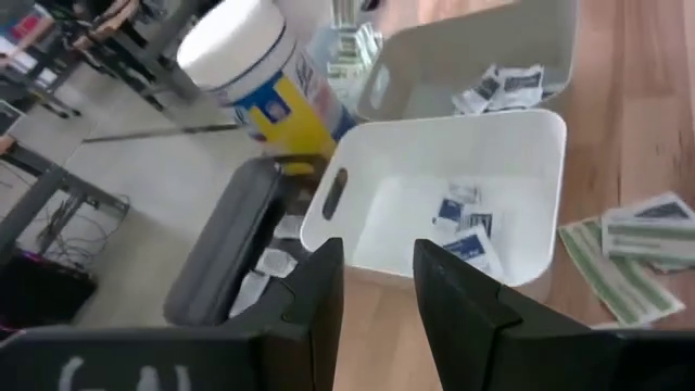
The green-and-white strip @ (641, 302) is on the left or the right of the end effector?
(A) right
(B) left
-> A
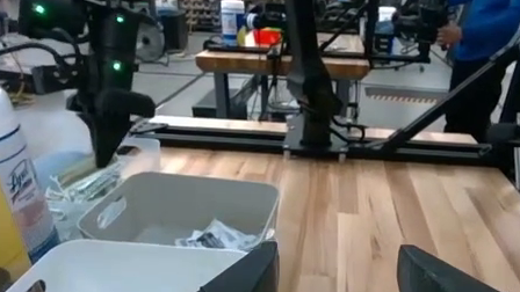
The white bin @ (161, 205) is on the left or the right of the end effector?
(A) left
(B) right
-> A
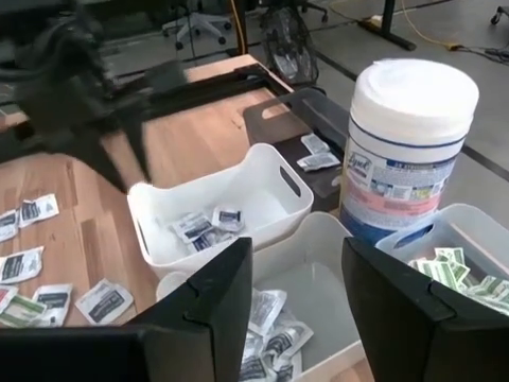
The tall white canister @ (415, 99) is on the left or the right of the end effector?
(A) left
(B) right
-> B
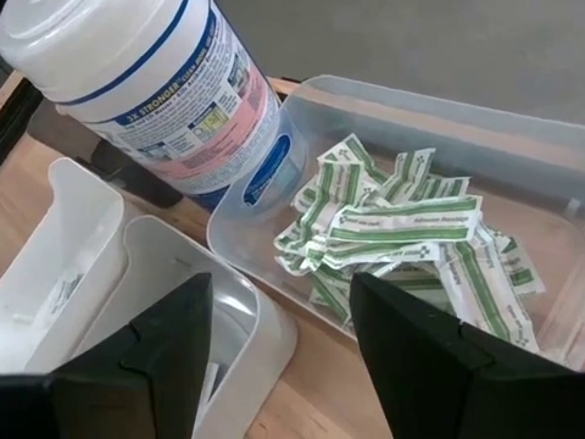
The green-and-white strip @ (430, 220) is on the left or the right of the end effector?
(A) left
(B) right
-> B
